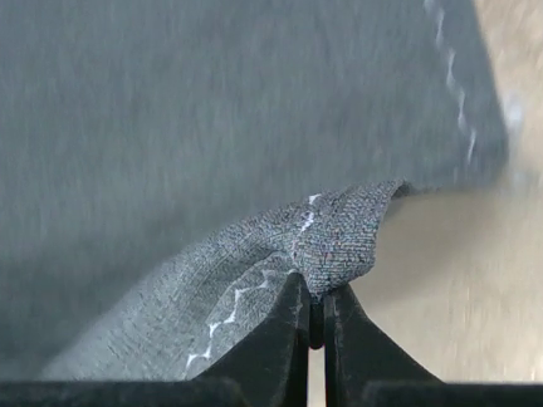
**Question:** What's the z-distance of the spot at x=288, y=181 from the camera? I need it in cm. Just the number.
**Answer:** 33.7

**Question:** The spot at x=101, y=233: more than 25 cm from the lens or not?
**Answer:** Yes.

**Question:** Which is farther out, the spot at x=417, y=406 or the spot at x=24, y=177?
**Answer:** spot at x=24, y=177

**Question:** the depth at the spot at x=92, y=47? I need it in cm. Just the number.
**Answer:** 38.7

